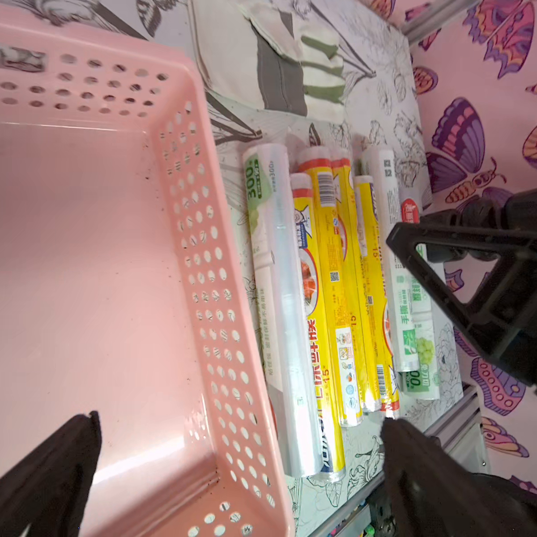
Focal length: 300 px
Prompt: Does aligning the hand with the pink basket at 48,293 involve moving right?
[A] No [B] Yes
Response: [A]

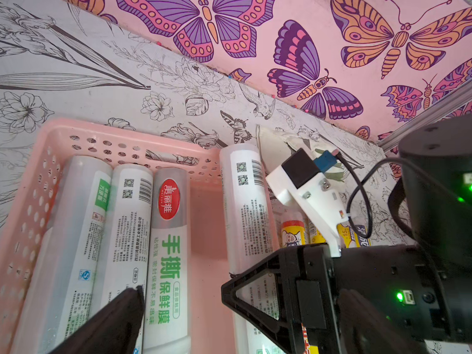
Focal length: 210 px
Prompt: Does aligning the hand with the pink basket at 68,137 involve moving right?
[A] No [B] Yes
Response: [A]

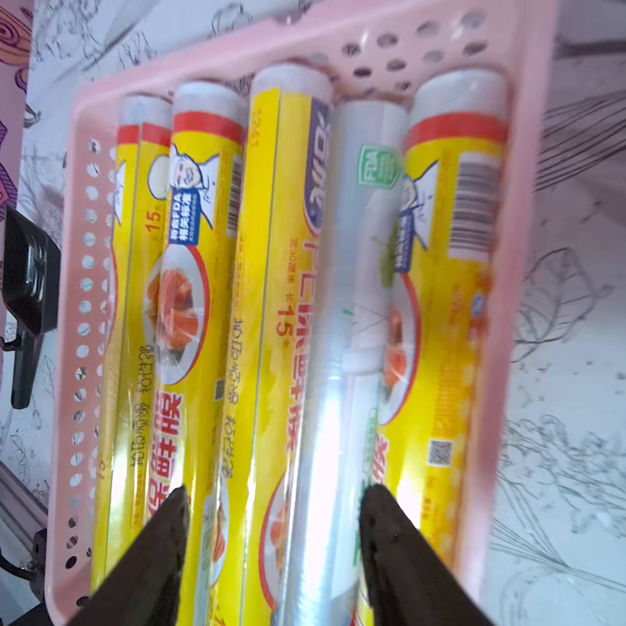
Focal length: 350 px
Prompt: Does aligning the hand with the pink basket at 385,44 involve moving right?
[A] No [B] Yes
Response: [B]

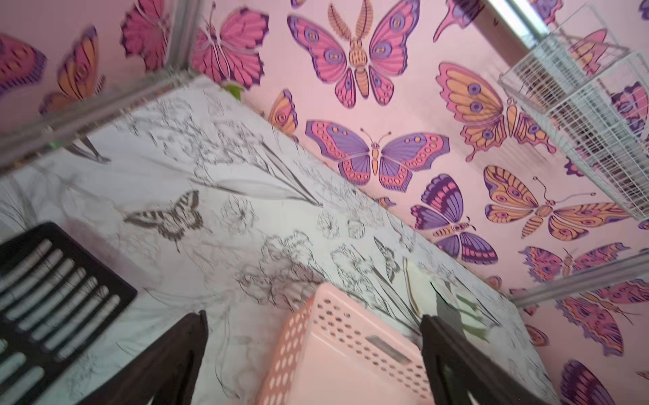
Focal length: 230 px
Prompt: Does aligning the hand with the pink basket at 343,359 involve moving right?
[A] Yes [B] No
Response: [A]

